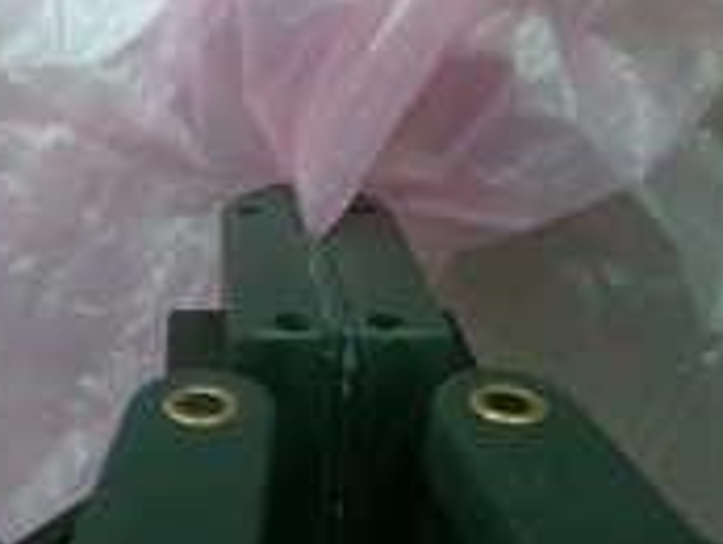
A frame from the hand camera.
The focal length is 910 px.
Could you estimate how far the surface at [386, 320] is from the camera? About 9.1 cm.
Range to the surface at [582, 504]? About 6.8 cm.
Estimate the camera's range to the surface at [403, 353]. About 8.8 cm.
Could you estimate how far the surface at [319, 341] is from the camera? About 8.7 cm.
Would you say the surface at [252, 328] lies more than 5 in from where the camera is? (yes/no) No.
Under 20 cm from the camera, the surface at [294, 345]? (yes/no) Yes.
